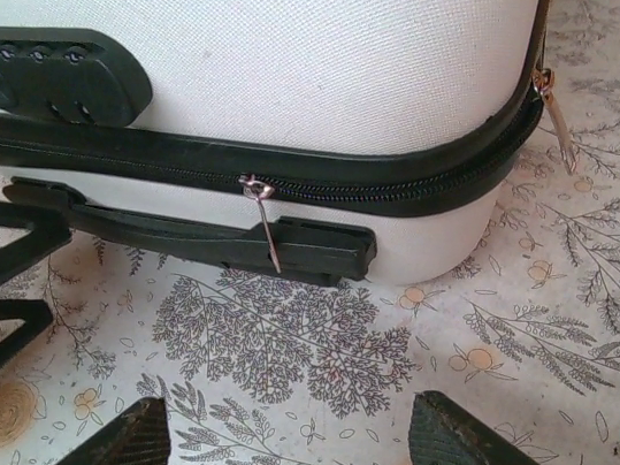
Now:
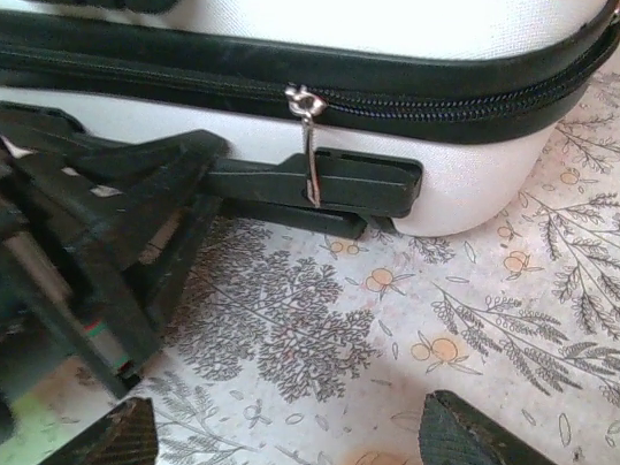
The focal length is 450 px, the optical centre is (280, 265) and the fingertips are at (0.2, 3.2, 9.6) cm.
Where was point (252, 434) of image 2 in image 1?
[310, 450]
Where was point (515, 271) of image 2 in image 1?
[540, 279]
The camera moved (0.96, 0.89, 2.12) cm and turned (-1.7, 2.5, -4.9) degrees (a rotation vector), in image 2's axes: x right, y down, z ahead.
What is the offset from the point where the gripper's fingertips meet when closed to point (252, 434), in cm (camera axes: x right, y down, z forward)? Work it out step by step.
Same point in image 1: (310, 450)
Lens distortion: small
With the camera's turn undone = (310, 450) rotated by (1.7, -2.5, 4.9) degrees = (275, 435)
Disparity in x = 275 - 252 = 23 px
Pixels from centre = 275 - 280 = -5 px
Depth = (focal length * move right - pixels from centre * move ahead) / disparity = (450 * 0.96 - (-5) * 2.12) / 23 = (432 - (-10.6)) / 23 = 442.6 / 23 = 19.2 cm
Right of the camera = (x - centre x) * depth / focal length = (252 - 280) * 19.2 / 450 = -1.2 cm
Down from the camera = (y - centre y) * depth / focal length = (434 - 265) * 19.2 / 450 = 7.2 cm
From the fingertips = (right, down, depth) - fingertips = (-1.2, 7.2, 19.2) - (0.2, 3.2, 9.6) = (-1.4, 4.0, 9.6) cm
Between the fingers? no
